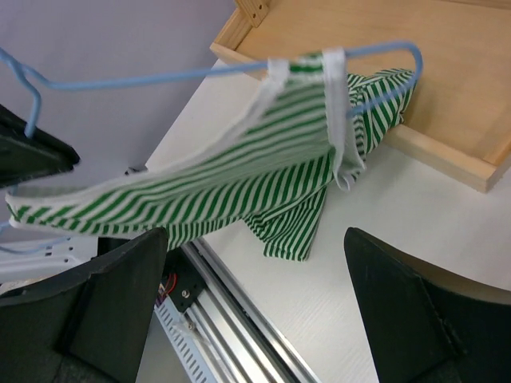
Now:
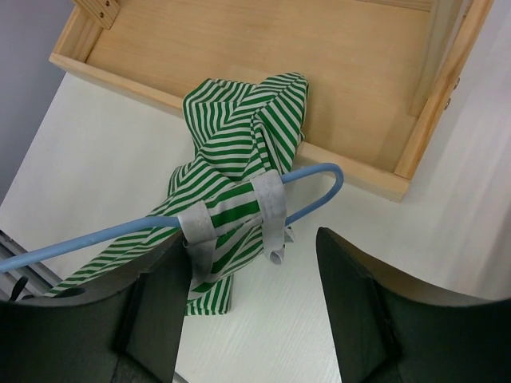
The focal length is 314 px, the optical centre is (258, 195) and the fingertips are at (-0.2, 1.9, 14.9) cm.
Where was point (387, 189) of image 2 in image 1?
[471, 172]
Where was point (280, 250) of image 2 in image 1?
[348, 177]
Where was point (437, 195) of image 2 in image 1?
out of view
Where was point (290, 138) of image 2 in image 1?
[385, 115]
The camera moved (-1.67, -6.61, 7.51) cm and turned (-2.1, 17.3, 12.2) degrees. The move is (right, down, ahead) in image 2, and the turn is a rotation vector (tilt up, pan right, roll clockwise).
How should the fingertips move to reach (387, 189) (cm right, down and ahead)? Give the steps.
Same point in image 1: (471, 172)
Lens distortion: small
With the camera's turn undone = (471, 172) rotated by (2.1, -17.3, -12.2) degrees = (345, 135)
Disparity in y = 135 - 189 = -54 px
Pixels from centre = 135 - 195 = -60 px
Depth = (focal length × move down - pixels from centre × move ahead) / disparity = (314 × (-6.61) - (-60) × 7.51) / (-54) = (-2075.54 - (-450.6)) / (-54) = -1624.94 / (-54) = 30.1 cm
Right of the camera = (x - centre x) × depth / focal length = (387 - 258) × 30.1 / 314 = 12.4 cm
Down from the camera = (y - centre y) × depth / focal length = (189 - 195) × 30.1 / 314 = -0.6 cm
From the fingertips = (right, down, depth) - fingertips = (12.4, -0.6, 30.1) - (-0.2, 1.9, 14.9) = (12.6, -2.5, 15.2) cm
Between the fingers? no
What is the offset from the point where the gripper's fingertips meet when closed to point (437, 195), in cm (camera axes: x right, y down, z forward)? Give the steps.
Same point in image 1: out of view, so can't triangulate
Estimated depth ≈ 32.5 cm
Right of the camera ≈ 18.8 cm
Down from the camera ≈ 0.1 cm
From the fingertips = (right, down, depth) - fingertips = (18.8, 0.1, 32.5) - (-0.2, 1.9, 14.9) = (19.0, -1.8, 17.6) cm
Between the fingers? no
